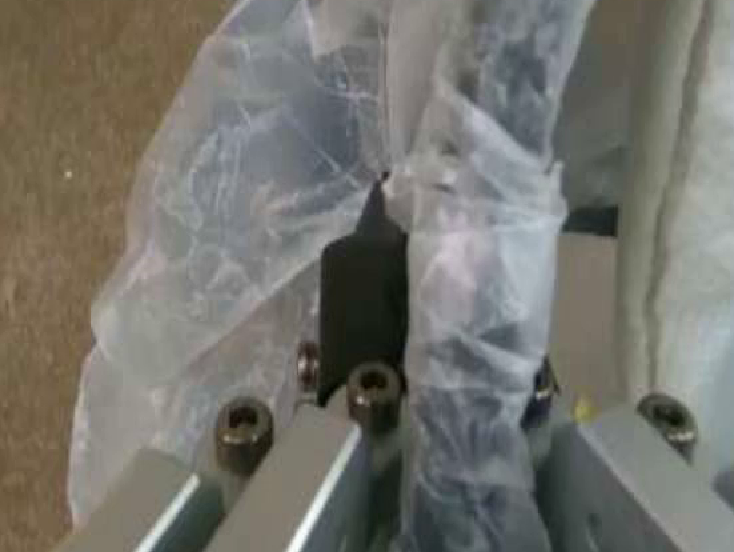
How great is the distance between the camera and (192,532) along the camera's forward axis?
0.082 metres

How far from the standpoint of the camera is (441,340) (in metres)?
0.088

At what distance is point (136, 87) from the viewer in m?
0.516

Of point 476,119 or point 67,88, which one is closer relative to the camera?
point 476,119

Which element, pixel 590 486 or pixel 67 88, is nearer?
pixel 590 486

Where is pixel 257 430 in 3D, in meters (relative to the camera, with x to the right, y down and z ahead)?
(-0.016, 0.017, 0.097)

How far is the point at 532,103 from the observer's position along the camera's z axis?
0.085 m

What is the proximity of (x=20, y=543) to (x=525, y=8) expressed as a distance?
393 millimetres

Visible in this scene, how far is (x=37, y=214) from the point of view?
45.6 centimetres

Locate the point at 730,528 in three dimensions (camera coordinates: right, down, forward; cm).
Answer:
(4.1, 2.1, 7.6)

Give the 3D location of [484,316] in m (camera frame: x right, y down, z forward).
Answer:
(0.016, 0.004, 0.087)

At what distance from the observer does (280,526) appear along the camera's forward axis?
0.078 m

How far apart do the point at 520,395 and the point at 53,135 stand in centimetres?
47.9

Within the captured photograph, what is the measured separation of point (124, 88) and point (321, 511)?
49.1 cm

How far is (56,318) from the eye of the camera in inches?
16.92

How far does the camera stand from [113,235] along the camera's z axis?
0.461 metres

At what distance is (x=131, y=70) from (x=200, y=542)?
1.620 ft

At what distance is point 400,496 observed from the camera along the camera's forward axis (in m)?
0.097

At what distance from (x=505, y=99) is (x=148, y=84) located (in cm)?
48.8

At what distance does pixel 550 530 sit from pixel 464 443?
0.022 meters
